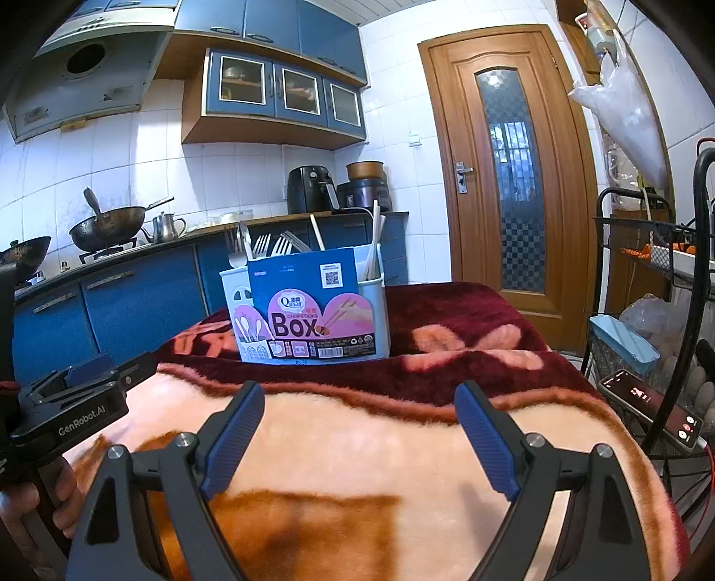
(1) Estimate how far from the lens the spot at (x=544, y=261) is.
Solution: 118.6cm
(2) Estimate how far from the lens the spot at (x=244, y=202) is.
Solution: 132.2cm
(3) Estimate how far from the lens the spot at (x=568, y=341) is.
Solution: 118.1cm
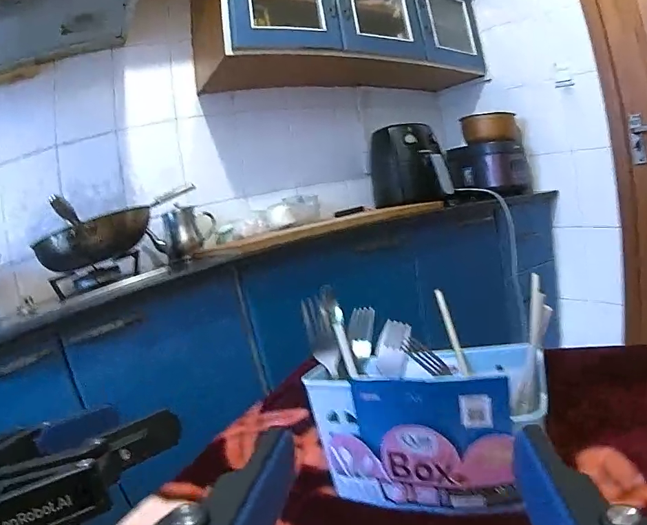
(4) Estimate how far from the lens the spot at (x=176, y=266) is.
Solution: 87.1cm
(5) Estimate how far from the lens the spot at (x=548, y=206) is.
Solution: 146.7cm
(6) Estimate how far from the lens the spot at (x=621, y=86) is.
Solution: 112.1cm
